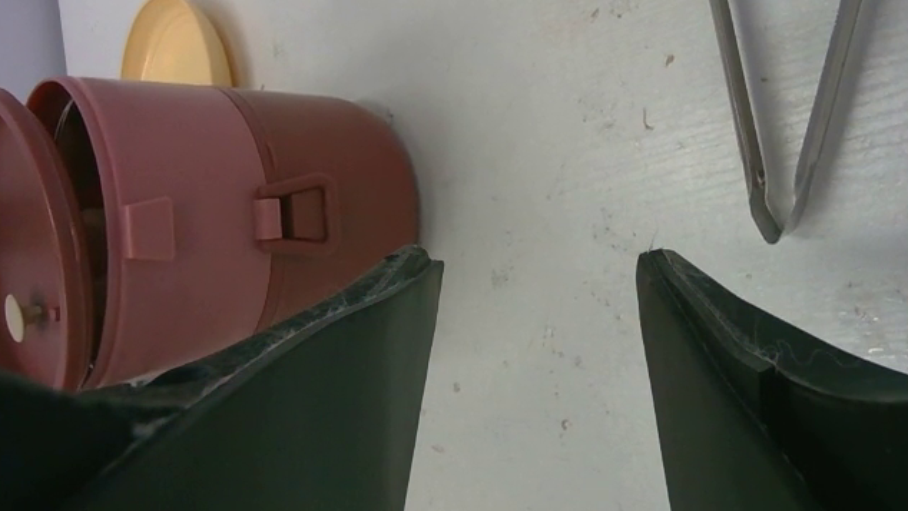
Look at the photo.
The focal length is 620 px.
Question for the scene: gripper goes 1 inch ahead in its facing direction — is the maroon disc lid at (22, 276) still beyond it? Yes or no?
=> Yes
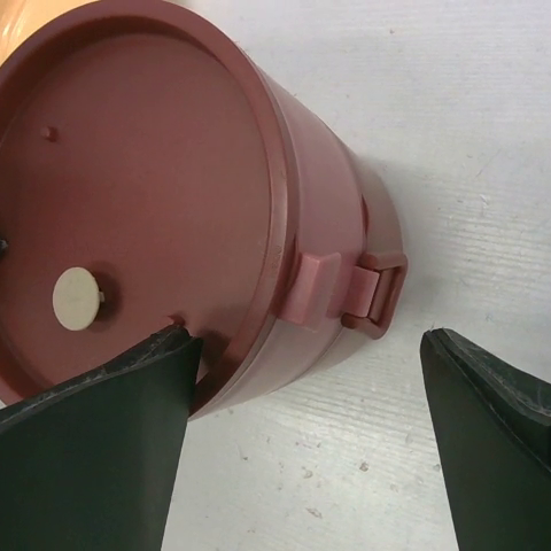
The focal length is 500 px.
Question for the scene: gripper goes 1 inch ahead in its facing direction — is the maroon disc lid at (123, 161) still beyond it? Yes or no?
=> Yes
